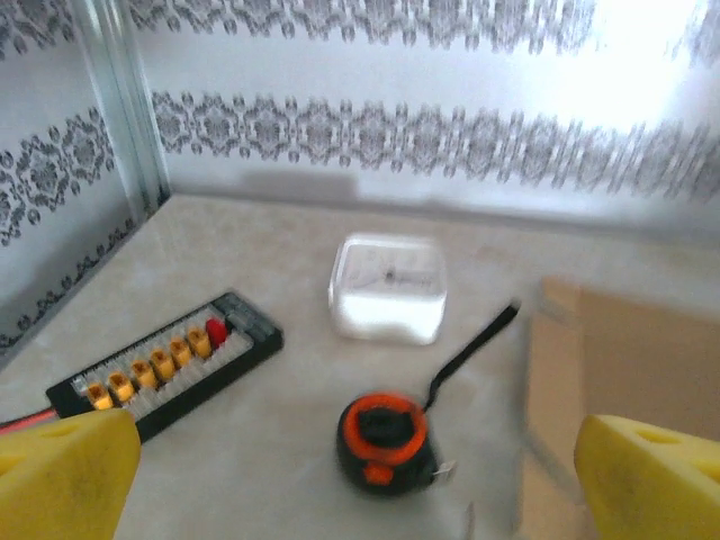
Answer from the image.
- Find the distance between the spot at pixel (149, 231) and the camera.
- The z-distance from the camera to the spot at pixel (149, 231) is 0.460 metres.
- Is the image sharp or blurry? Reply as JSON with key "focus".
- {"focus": "blurry"}
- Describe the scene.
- A pale tabletop holds a black and orange tape measure with a black strap, a white square container, and a black board with a row of yellow connectors. A piece of brown cardboard lies on the right, and yellow gripper fingers show at the bottom corners. Behind the table are silvery walls with bands of dark ornamental pattern.
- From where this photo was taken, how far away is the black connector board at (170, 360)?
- The camera depth at the black connector board at (170, 360) is 0.302 metres.
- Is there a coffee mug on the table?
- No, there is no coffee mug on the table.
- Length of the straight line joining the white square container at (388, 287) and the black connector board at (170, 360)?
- The actual distance between the white square container at (388, 287) and the black connector board at (170, 360) is close to 0.166 metres.
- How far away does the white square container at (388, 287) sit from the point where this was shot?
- The white square container at (388, 287) sits 0.346 metres from the camera.
